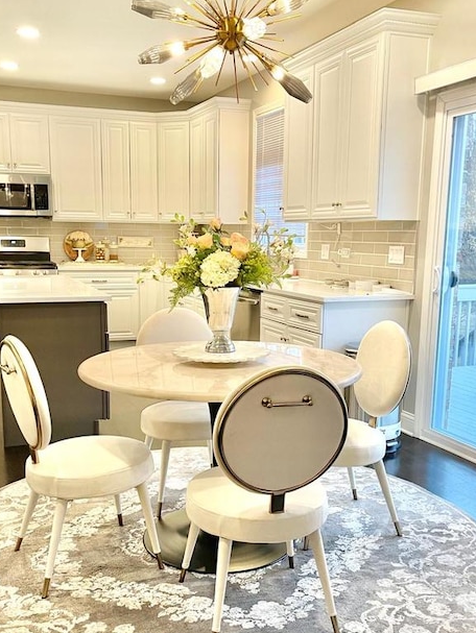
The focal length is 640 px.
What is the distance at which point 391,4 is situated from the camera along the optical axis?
432cm

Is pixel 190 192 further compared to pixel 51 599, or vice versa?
pixel 190 192

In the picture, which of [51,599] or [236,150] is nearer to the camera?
[51,599]

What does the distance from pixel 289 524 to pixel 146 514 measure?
71 centimetres

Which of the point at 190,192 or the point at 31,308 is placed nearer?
the point at 31,308

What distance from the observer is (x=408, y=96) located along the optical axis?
4.04 meters

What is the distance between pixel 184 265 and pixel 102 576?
1.27 m

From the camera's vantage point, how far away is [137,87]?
689 centimetres

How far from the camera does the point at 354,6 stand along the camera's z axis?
4.40 metres

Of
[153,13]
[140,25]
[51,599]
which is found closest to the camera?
[51,599]

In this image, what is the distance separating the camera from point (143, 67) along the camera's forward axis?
603 cm

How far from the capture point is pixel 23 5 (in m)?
4.39

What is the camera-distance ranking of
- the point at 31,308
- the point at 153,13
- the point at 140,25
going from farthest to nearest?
the point at 140,25 > the point at 31,308 > the point at 153,13

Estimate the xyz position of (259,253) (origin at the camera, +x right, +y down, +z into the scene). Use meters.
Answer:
(0.09, -0.25, 2.62)

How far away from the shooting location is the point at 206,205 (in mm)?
6796

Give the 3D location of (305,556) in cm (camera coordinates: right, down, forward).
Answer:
(28, 101, 263)

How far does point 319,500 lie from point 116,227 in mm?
5928

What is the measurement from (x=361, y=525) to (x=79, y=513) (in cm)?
133

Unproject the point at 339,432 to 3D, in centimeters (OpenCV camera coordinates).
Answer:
(31, 36, 194)

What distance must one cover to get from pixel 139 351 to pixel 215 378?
66 centimetres

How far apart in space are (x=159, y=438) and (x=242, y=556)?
0.64 metres

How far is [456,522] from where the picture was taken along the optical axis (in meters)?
2.92

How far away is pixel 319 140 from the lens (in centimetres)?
463
